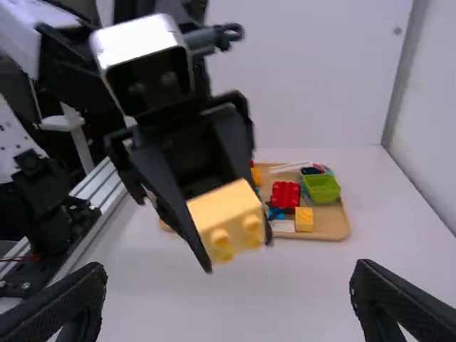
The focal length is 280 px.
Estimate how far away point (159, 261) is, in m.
0.495
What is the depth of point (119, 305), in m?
0.425
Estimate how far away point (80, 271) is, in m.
0.082
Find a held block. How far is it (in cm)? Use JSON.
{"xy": [227, 217], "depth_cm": 12.4}
